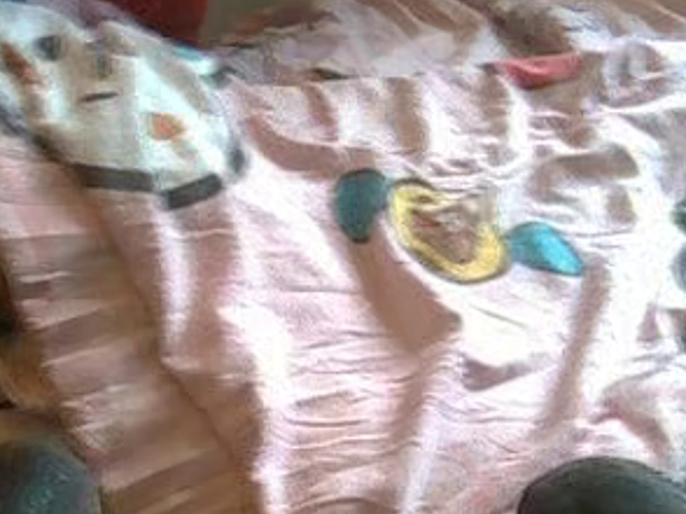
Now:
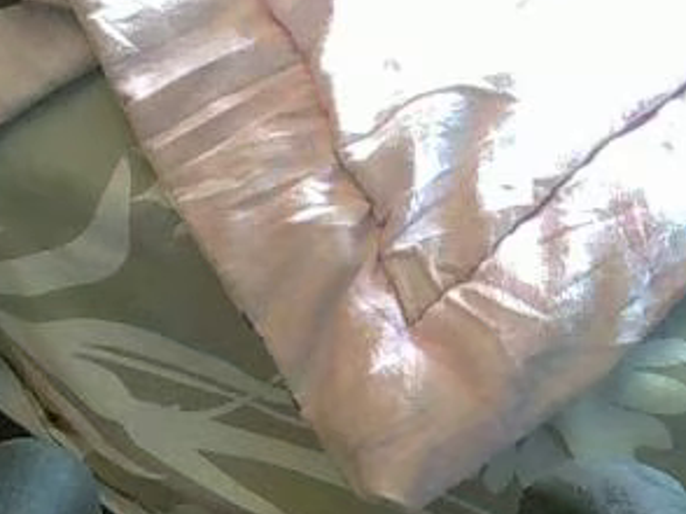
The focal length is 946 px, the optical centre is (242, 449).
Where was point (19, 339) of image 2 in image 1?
out of view
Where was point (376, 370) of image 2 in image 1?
out of view
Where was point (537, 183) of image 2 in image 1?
out of view
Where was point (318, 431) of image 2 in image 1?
out of view
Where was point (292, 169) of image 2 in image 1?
out of view
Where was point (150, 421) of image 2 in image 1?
out of view
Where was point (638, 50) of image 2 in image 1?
[483, 472]
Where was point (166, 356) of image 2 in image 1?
out of view
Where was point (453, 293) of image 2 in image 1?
out of view
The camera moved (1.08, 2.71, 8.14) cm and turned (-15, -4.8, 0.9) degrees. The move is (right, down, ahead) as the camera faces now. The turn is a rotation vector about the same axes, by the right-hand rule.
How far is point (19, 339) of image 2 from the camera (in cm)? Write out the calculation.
Match in image 1: out of view, so can't triangulate
Depth by eye ≈ 38.7 cm
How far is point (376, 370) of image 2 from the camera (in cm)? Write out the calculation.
Match in image 1: out of view, so can't triangulate
Depth by eye ≈ 26.2 cm
